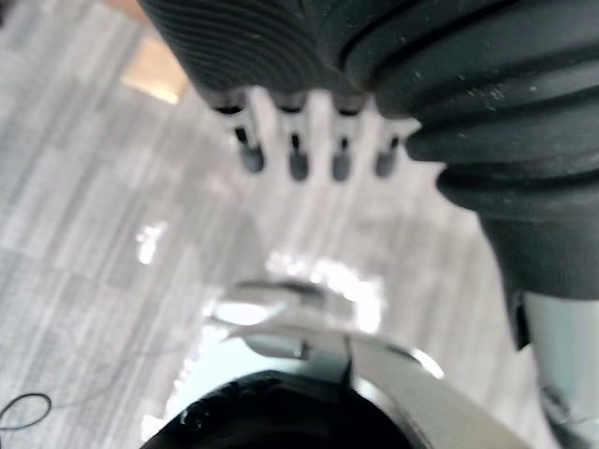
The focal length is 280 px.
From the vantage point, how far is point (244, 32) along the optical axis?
0.246 feet

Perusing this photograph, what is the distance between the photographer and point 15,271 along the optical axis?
1.793 ft

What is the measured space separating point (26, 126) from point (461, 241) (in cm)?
97.2

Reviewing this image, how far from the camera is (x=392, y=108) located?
0.233ft

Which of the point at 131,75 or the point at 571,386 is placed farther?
the point at 131,75

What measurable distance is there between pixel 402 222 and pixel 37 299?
764 mm

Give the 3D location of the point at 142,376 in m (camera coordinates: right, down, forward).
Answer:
(-0.330, 0.284, 0.561)

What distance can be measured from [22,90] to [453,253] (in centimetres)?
100.1

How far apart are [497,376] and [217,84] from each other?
820 millimetres

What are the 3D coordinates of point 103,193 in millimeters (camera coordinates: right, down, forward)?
(-423, -81, 583)

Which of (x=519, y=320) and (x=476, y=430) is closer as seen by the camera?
(x=519, y=320)

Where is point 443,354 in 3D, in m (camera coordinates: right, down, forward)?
(0.300, 0.274, 0.640)

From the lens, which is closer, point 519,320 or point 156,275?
point 519,320

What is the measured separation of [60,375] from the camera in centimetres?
54.2

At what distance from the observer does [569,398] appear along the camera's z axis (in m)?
0.114

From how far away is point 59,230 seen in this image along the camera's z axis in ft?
1.853

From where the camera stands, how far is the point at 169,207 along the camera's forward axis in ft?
1.954

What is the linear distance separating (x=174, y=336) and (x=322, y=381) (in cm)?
50.8

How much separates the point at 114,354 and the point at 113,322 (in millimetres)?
62

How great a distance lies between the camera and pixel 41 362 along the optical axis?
53.9cm

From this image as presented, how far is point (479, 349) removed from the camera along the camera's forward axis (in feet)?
2.143

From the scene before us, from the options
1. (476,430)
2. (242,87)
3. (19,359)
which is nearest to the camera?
(242,87)

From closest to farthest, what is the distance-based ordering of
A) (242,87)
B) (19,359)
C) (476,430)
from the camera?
(242,87)
(476,430)
(19,359)
